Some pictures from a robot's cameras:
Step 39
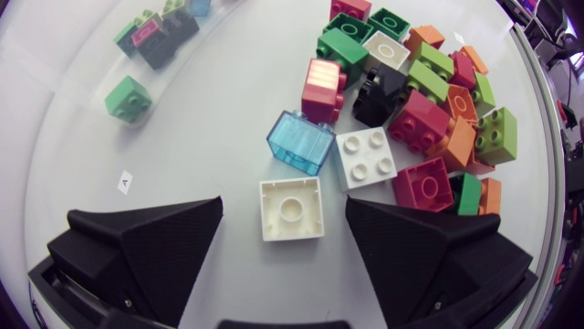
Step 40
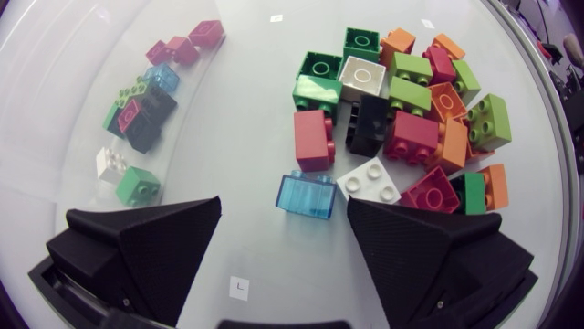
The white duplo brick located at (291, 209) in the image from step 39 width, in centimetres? 3.1 centimetres.
